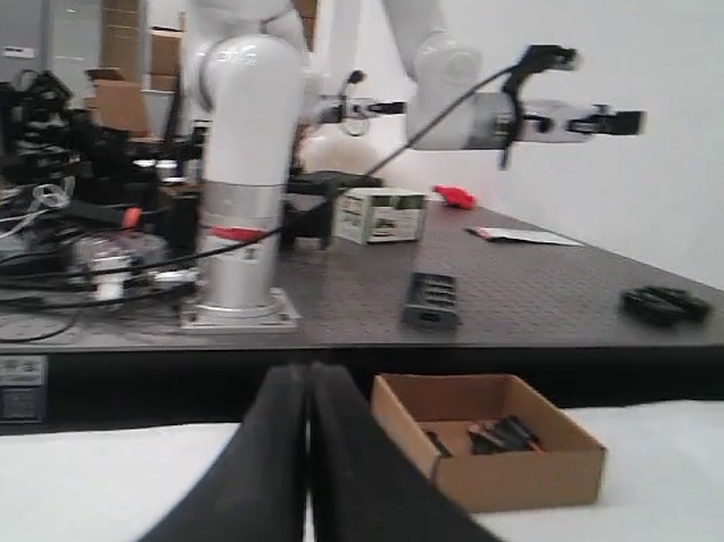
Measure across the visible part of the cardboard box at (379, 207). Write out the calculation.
Actual span ~ 10.2 cm
Opposite edges: (379, 188), (379, 241)
Span in pixels = 241 - 188 = 53 px
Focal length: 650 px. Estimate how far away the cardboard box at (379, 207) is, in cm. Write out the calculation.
Depth = focal length * actual span / span in pixels = 650 * 10.2 / 53 = 125.1 cm
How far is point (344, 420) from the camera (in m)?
0.095
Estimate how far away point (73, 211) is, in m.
0.856
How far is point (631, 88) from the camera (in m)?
1.292
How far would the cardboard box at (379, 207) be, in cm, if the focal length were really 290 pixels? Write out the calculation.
Depth = focal length * actual span / span in pixels = 290 * 10.2 / 53 = 55.8 cm
